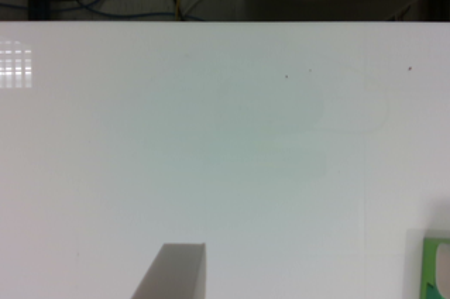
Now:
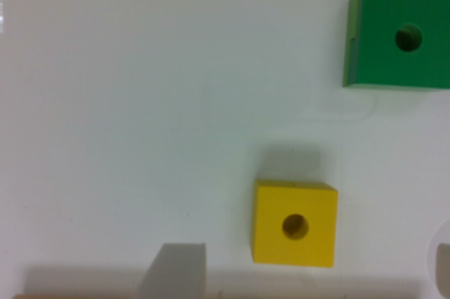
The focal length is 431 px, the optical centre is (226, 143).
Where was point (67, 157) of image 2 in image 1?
out of view
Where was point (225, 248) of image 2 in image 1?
out of view
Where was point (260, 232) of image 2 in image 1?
out of view
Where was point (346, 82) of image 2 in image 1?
out of view
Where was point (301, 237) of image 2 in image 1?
out of view
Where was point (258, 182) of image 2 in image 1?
out of view
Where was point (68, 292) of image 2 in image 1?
out of view
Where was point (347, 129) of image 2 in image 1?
out of view
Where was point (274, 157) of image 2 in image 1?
out of view
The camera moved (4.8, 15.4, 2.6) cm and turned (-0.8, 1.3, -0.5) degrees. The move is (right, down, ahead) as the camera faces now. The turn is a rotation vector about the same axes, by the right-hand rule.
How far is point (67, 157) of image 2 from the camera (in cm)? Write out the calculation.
Same point in image 1: out of view, so can't triangulate
Depth by eye ~ 26.5 cm
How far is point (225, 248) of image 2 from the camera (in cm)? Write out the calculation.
Same point in image 1: out of view, so can't triangulate
Depth by eye ~ 26.9 cm
